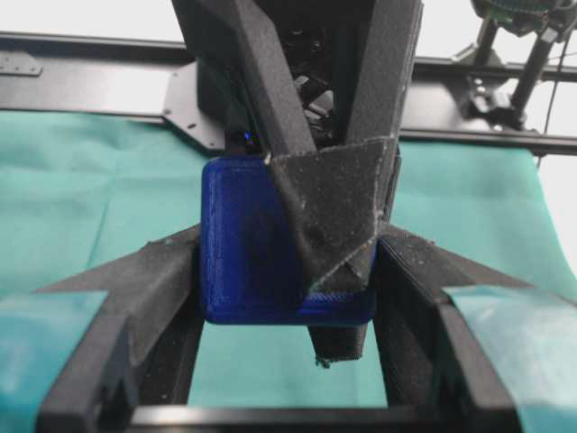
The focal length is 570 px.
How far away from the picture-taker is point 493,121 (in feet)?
2.332

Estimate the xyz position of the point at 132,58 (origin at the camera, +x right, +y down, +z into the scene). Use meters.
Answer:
(-0.193, -0.204, 0.754)

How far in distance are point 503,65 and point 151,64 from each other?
0.470m

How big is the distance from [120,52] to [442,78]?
430 millimetres

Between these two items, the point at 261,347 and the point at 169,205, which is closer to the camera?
the point at 261,347

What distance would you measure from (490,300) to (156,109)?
61.8 centimetres

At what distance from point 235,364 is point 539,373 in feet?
1.277

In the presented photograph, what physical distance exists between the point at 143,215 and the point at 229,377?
192 mm

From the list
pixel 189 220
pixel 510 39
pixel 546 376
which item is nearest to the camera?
pixel 546 376

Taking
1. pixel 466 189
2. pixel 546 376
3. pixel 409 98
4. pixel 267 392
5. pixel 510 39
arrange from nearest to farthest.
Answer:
pixel 546 376, pixel 267 392, pixel 466 189, pixel 409 98, pixel 510 39

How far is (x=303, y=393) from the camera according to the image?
44.4 centimetres

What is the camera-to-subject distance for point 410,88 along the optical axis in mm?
749

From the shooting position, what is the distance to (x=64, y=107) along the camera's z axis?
66.7 cm

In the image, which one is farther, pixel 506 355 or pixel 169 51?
pixel 169 51

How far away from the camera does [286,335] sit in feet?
1.572

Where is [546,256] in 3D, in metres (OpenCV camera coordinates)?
(0.263, 0.043, 0.560)

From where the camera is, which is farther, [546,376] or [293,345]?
[293,345]

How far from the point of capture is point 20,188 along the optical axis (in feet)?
1.876

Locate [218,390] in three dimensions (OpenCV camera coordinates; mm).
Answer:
(-46, 137, 442)

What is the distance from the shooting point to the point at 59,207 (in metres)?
0.558

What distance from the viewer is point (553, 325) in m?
0.092

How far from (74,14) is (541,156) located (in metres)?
0.658

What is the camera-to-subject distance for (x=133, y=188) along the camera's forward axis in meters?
0.583
